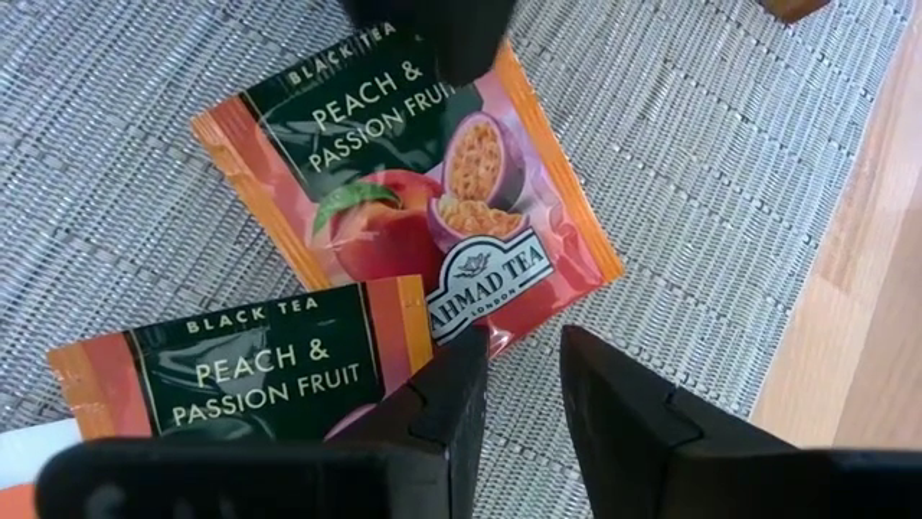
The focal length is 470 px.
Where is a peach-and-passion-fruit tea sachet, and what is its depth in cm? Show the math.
Position in the image: (398, 172)
Edge pixels: (290, 263), (548, 126)
Apparent span = √((548 - 290)² + (263 - 126)²) = 292 px
True span ≈ 6.7 cm
Distance = focal length × true span / apparent span = 470 × 6.7 / 292 = 10.8 cm
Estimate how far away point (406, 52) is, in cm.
10.5
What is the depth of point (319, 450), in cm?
3.5
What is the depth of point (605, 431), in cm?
7.5
